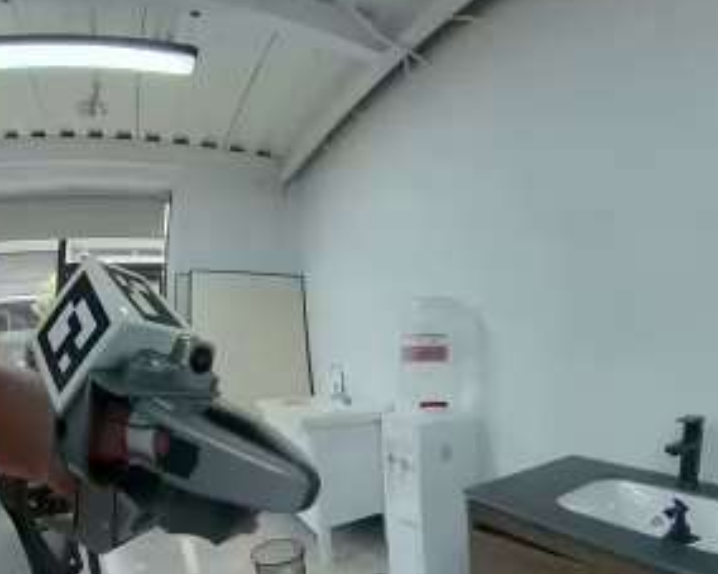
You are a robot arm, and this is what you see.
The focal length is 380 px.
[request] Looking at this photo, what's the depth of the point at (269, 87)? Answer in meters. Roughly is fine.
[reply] 2.7
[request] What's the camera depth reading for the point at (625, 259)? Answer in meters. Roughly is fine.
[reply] 0.9
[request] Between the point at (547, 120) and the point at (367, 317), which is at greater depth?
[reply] point at (367, 317)
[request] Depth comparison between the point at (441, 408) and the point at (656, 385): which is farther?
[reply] point at (441, 408)
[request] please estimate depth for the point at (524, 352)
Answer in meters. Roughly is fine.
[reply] 1.2
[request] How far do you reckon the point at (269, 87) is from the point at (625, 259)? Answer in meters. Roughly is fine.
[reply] 2.6
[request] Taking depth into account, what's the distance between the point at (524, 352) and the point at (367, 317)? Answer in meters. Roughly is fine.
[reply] 1.2
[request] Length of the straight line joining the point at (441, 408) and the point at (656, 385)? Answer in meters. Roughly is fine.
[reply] 0.8
